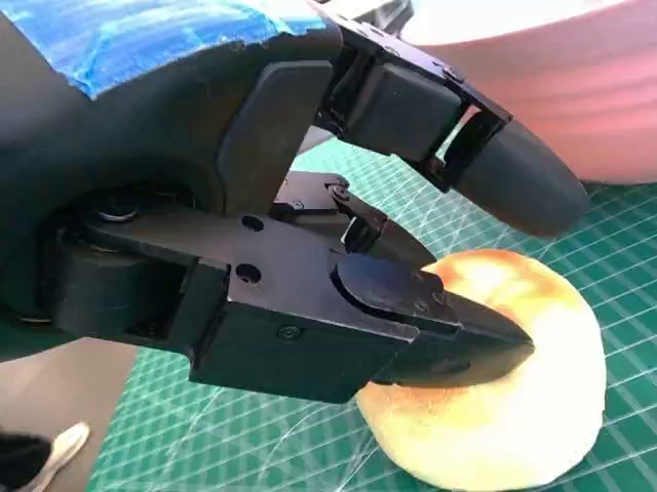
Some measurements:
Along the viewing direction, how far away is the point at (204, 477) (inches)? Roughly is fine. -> 6 in from the camera.
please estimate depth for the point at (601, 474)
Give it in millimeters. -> Roughly 108 mm.
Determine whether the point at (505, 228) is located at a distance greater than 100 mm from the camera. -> Yep.
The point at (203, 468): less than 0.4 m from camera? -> Yep.
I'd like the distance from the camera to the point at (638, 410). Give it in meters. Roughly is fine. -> It's roughly 0.12 m from the lens.
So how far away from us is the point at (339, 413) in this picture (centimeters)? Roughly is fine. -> Roughly 16 cm.
